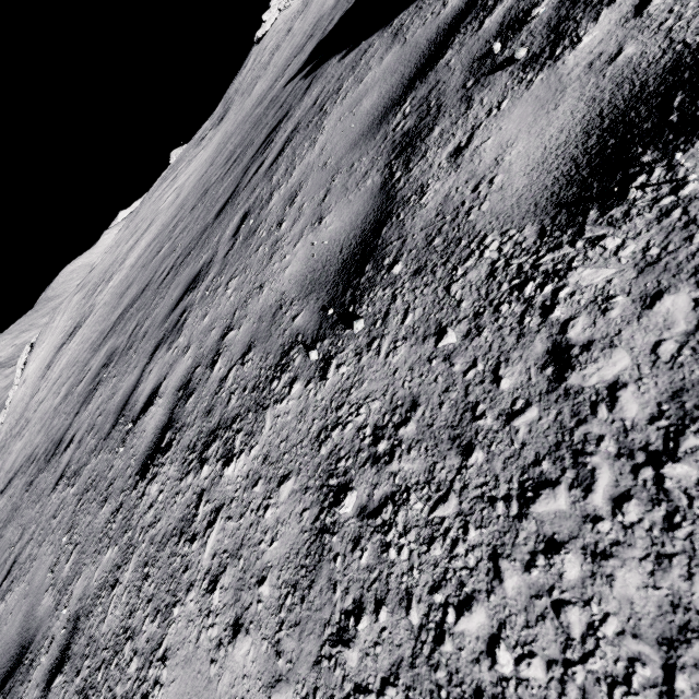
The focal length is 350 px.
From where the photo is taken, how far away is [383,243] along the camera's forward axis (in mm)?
1703

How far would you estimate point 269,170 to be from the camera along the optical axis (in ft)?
15.6

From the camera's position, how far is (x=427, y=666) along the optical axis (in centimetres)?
77

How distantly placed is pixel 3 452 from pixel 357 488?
85.5 feet

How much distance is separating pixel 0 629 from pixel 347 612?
5.29 meters

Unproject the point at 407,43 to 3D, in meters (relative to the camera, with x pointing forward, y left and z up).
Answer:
(2.83, -0.47, 2.48)

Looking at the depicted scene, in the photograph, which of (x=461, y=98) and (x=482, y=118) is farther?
(x=461, y=98)

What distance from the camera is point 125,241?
2461 cm

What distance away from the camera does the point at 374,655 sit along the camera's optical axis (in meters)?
0.86

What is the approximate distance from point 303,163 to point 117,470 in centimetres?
348

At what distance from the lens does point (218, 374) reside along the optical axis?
8.27 ft

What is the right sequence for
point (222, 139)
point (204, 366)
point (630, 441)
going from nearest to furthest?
point (630, 441), point (204, 366), point (222, 139)

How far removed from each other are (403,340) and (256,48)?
40593 millimetres

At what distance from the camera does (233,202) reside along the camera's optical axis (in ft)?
19.3

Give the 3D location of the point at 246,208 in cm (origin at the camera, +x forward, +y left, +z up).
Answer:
(455, 135, 184)

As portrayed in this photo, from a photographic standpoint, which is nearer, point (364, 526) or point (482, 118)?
point (364, 526)

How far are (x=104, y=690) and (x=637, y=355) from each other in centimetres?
262

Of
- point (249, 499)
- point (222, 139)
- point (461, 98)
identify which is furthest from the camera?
point (222, 139)

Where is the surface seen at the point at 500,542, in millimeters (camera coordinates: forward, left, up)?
(776, -336, -428)

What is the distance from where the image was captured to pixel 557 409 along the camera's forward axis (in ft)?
2.68

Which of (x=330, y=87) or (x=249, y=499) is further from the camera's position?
(x=330, y=87)

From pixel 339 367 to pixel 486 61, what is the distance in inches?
68.3

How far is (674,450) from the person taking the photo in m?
0.64
